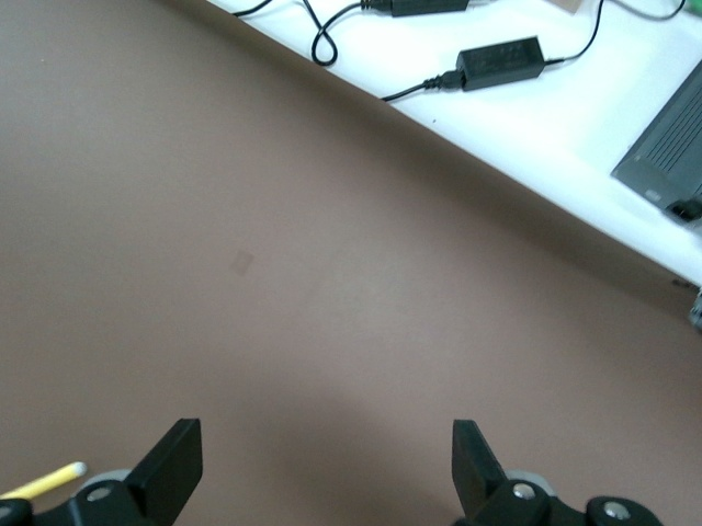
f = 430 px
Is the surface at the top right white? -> Yes, the surface at the top right is white.
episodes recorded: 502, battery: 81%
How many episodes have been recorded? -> 502 episodes have been recorded.
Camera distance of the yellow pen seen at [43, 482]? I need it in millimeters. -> about 486 mm
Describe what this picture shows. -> Two black gripper fingers reach over a plain brownish surface, with a white surface at the top right holding black power adapters, cables and part of a dark grey device.
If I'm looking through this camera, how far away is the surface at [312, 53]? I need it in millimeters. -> about 579 mm
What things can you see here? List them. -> Gripper fingers, yellow stick, black adapters, cables, dark grey device
